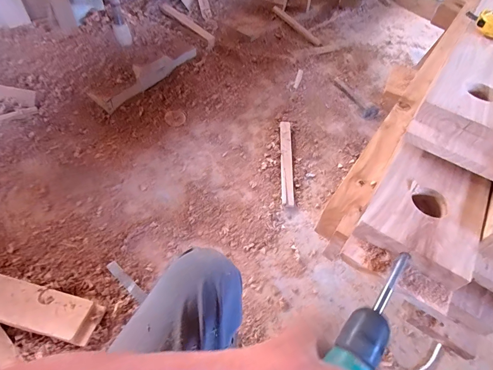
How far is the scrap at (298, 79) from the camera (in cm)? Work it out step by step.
Edge pixels: (301, 69), (295, 89)
Real span ≈ 11.7 cm
Span in pixels = √((301 − 295)² + (89 − 69)²) = 21 px
Focal length ≈ 300 px
Depth = focal length × real span ÷ span in pixels = 300 × 11.7 ÷ 21 = 167.1 cm
